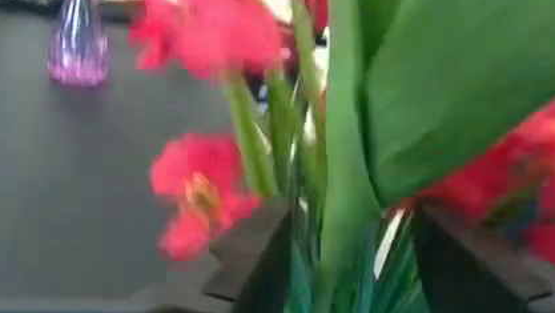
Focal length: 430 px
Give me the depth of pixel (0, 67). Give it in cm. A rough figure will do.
54
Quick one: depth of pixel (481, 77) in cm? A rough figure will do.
8
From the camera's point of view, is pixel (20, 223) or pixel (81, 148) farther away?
pixel (81, 148)
